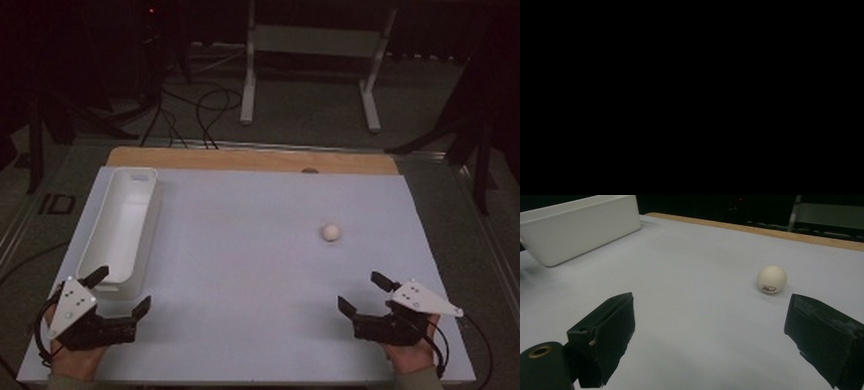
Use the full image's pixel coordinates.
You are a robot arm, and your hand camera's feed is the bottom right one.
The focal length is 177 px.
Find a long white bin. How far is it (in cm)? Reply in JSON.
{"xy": [577, 228], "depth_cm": 37.7}
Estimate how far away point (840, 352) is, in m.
0.06
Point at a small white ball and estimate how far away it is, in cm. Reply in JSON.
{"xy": [772, 278], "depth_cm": 23.7}
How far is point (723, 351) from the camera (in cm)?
19.3
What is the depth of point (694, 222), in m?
0.59
